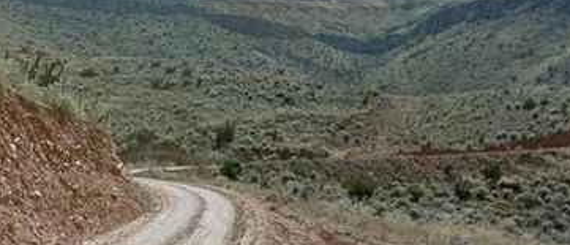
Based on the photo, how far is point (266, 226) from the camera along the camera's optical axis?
16.0 meters

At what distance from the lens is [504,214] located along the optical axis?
2604cm

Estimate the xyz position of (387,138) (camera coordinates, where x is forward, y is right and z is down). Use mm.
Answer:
(49821, 7359, 1276)

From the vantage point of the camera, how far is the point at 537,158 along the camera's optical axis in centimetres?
3371

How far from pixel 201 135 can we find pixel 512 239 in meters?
34.2

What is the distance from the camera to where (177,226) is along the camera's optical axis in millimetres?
14867

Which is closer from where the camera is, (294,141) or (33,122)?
(33,122)

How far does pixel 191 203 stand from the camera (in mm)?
20210

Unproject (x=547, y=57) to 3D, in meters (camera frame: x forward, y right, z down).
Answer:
(80.26, 29.57, -7.12)

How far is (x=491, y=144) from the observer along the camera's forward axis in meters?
44.3

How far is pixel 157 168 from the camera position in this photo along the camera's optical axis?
38.9 meters

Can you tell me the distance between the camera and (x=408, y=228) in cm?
1627

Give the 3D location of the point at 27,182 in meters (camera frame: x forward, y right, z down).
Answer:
(12.46, -5.10, 1.17)

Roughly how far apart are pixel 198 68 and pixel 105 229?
55912 mm

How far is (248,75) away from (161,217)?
5354 centimetres

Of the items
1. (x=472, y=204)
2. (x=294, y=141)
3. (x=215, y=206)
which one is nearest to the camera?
(x=215, y=206)

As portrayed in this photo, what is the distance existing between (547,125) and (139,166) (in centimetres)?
2701

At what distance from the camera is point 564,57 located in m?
77.7

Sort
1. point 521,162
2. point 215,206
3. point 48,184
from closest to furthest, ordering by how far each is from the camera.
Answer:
point 48,184 → point 215,206 → point 521,162

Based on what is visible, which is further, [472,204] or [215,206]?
[472,204]

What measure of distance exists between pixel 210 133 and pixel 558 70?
1735 inches

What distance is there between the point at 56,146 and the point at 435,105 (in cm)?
4480

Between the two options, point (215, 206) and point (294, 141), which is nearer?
point (215, 206)
